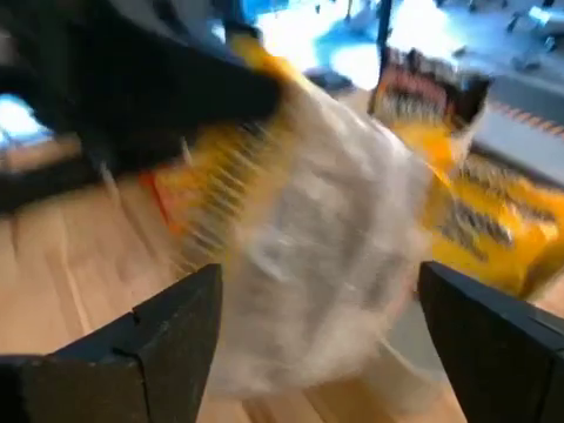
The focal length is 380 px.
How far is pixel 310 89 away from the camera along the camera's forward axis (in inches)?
4.66

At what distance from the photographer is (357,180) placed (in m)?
0.127

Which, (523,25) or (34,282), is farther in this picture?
(523,25)

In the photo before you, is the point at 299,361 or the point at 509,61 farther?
the point at 509,61

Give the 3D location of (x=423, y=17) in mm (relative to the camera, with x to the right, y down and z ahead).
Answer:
(1386, -1903, 3678)

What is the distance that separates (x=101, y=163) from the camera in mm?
515

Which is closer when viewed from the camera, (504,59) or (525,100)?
(525,100)

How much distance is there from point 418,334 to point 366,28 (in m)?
3.685

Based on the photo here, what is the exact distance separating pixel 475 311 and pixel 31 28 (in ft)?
0.466

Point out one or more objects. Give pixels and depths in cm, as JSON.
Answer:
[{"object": "packet", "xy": [310, 229], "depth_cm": 13.2}]

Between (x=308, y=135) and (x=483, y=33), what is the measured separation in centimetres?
392.3

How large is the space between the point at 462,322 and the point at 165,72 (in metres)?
0.109

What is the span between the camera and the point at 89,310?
0.360 meters

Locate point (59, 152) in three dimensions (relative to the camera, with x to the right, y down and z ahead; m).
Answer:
(-0.319, -0.085, 0.550)

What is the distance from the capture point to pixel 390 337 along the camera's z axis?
12.64 inches

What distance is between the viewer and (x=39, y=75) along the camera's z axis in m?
0.118

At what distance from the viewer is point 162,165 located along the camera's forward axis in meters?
0.526

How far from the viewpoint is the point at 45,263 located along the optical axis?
0.407m
